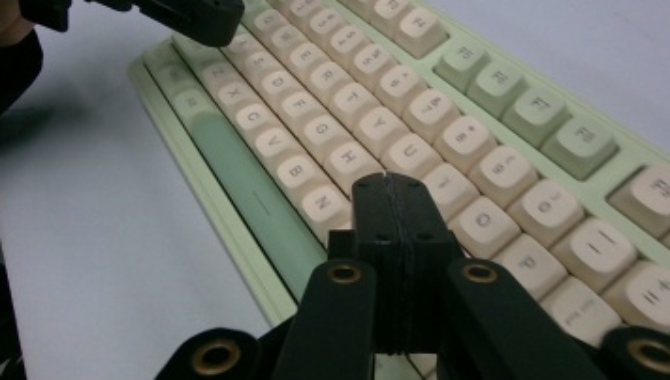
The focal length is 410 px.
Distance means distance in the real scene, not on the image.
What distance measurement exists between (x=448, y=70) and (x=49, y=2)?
6.42 inches

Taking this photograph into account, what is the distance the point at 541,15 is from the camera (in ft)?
0.712

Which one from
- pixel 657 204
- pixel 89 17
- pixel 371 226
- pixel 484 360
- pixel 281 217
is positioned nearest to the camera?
pixel 484 360

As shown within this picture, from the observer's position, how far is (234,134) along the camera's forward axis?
0.180 metres

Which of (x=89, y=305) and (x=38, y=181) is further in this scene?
(x=38, y=181)

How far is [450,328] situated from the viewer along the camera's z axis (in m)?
0.069

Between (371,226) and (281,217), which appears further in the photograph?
(281,217)

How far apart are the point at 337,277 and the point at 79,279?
166 millimetres

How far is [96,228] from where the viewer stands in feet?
0.660

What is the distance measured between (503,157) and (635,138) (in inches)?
1.84

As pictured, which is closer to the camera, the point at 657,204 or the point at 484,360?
the point at 484,360

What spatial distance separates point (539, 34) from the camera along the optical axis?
0.690 feet

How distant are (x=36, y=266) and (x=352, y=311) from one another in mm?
197

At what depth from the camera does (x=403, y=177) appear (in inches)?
4.19

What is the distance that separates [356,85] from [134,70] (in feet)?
0.433

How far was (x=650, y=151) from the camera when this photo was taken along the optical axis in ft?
0.438

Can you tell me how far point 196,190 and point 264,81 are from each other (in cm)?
5.8

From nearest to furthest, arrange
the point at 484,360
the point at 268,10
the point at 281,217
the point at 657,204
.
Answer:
1. the point at 484,360
2. the point at 657,204
3. the point at 281,217
4. the point at 268,10

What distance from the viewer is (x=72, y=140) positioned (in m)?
0.237

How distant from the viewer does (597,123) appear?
133 mm

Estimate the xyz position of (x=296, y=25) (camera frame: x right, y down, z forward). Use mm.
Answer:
(-19, -84, 206)

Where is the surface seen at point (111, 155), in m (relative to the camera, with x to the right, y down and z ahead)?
(-0.121, -0.019, 0.225)

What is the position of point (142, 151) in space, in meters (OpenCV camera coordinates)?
(-0.104, -0.021, 0.222)
